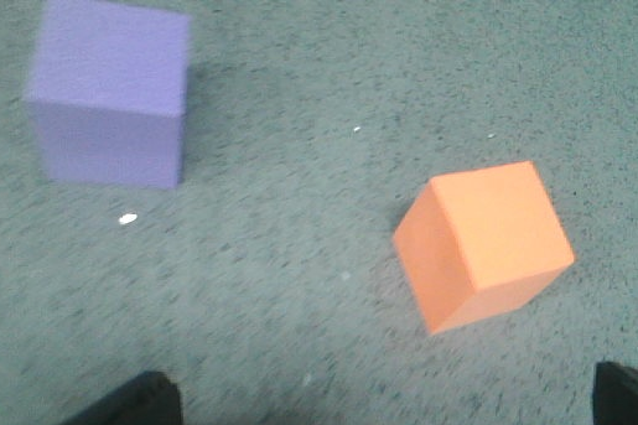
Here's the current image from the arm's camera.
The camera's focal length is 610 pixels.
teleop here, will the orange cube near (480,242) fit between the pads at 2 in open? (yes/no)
no
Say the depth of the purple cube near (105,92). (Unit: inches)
10 in
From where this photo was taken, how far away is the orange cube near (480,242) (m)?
0.28 m
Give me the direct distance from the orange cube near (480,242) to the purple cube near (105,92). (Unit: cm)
17 cm
